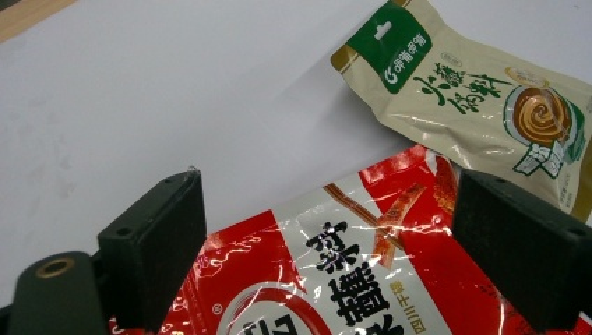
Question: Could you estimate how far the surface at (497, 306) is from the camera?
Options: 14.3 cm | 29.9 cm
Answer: 14.3 cm

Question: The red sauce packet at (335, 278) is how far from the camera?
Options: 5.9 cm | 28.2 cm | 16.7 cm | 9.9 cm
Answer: 16.7 cm

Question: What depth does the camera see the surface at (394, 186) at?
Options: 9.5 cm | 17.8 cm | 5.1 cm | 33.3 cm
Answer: 17.8 cm

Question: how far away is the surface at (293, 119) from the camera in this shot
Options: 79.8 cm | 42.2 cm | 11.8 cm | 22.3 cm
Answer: 22.3 cm

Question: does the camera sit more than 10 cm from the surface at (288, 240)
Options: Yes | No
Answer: Yes

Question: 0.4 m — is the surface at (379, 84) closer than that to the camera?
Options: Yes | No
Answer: Yes

